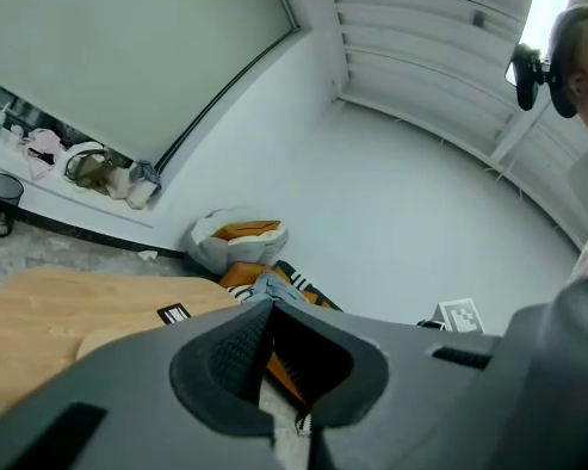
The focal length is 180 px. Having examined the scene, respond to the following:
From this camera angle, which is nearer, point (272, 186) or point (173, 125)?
point (173, 125)

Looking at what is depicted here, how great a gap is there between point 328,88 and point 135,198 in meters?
2.29

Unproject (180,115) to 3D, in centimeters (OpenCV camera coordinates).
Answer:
(-85.3, -91.5, 103.1)

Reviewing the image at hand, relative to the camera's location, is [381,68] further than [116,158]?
Yes

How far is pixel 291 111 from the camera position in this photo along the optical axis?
157.2 centimetres

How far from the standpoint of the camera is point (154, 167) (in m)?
1.14

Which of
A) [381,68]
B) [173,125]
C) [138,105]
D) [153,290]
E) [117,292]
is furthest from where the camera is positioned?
[381,68]

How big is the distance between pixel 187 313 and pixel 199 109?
145.8 cm

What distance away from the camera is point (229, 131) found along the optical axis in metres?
1.21

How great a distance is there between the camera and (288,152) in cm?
192.1

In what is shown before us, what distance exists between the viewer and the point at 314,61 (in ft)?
4.37

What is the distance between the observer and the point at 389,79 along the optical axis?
4.784 feet

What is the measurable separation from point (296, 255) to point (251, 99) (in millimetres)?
1470

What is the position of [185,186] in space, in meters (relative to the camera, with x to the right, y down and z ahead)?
(-0.839, -0.367, 1.208)

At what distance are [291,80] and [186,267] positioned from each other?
2059mm

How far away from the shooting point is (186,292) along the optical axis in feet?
2.27

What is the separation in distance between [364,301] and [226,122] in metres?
1.88

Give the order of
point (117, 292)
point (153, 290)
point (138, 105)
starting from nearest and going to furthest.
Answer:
point (117, 292) → point (153, 290) → point (138, 105)

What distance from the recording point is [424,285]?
4.699ft

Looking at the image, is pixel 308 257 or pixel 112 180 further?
pixel 308 257

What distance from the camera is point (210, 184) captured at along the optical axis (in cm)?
138.5

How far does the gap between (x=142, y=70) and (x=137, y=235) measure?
120.1 cm

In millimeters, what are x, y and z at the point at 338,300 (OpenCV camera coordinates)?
(405, 592, 1618)
